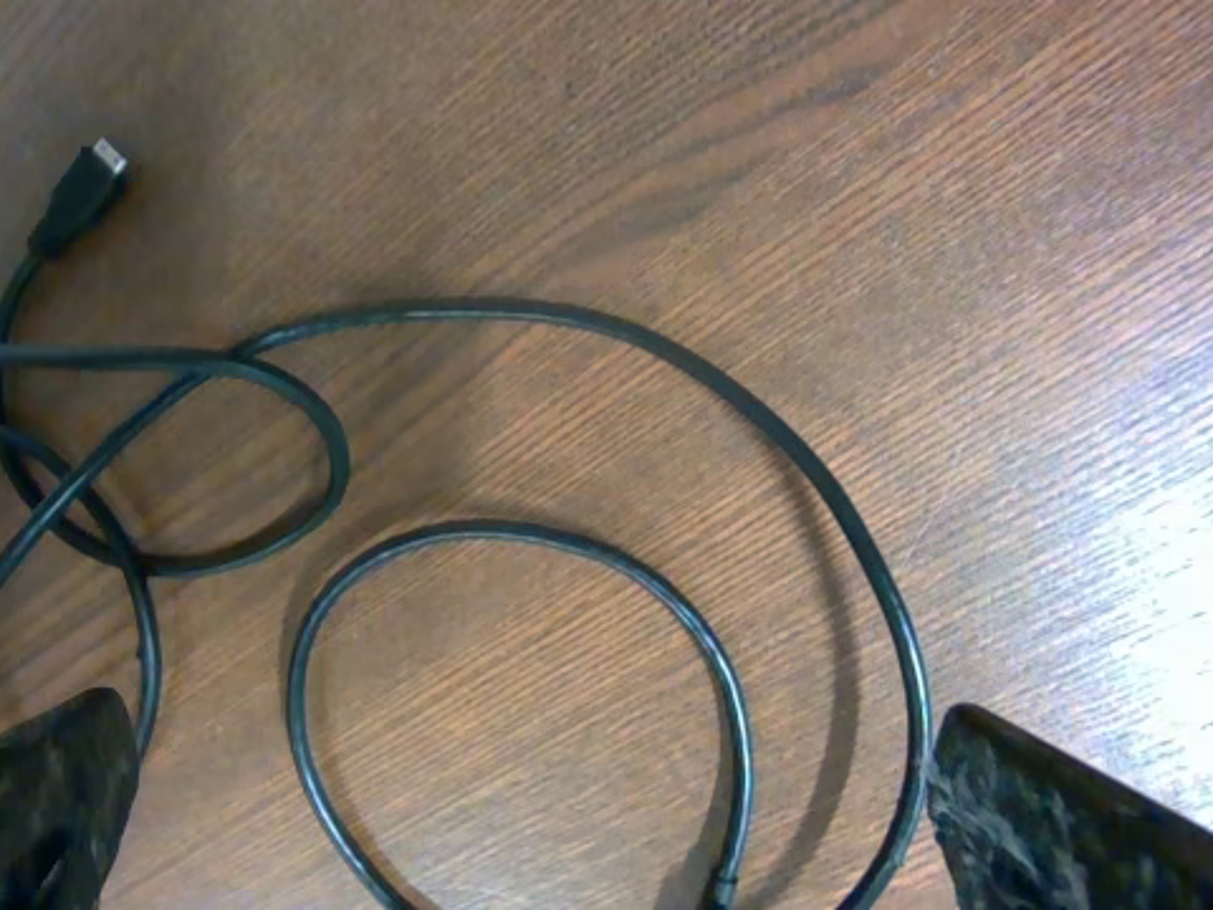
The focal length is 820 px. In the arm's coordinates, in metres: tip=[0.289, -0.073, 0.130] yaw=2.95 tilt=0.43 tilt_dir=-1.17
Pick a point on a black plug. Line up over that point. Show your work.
Black plug: pixel (87, 188)
Where the gripper would land: (663, 538)
Gap right in the image ≈ -0.181 m
Gap up in the image ≈ 0.103 m
Image right, in the arm's axes = (cos(yaw), sin(yaw)) = (cos(2.95), sin(2.95)) = (-0.982, 0.190)
Image up, in the arm's axes = (-sin(yaw), cos(yaw)) = (-0.190, -0.982)
Move = gap right × image right + gap up × image up = -0.181 × (-0.982, 0.190) + 0.103 × (-0.190, -0.982) = (0.158, -0.136) m
Goal = tip + move = (0.289, -0.073) + (0.158, -0.136) = (0.447, -0.209) m
Distance to move = √(0.158² + (-0.136)²) = 0.208 m
Already lined up (within 0.02 m)? 0.208 ≥ 0.02, so no
